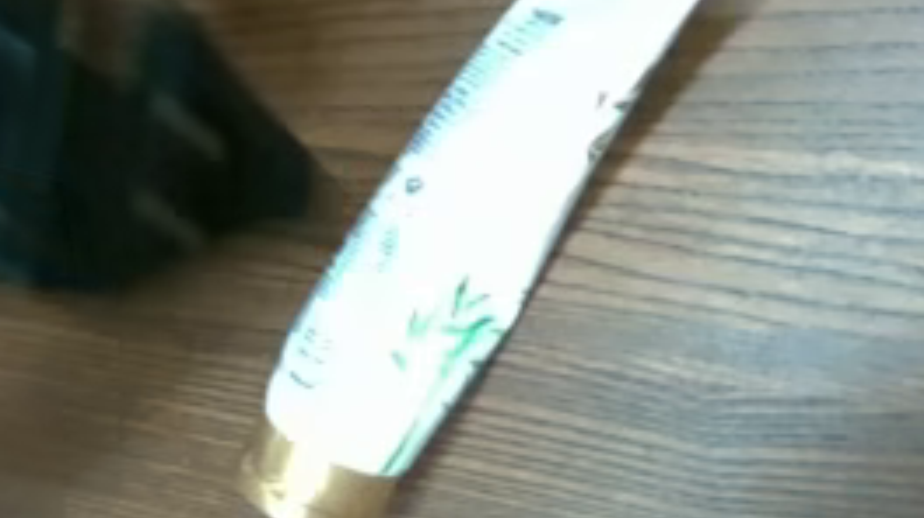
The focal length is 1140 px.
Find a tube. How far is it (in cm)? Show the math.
Pixel: (435, 267)
Endpoints: (394, 169), (545, 264)
Size in pixels = sqrt((545 - 394)**2 + (264 - 169)**2) = 178 px
Physical size ~ 5.4 cm
Distance from the camera = focal length * physical size / size in pixels = 1140 * 5.4 / 178 = 34.6 cm
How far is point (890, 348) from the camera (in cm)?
33.4
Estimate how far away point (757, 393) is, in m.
0.347
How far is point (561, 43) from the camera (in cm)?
32.8
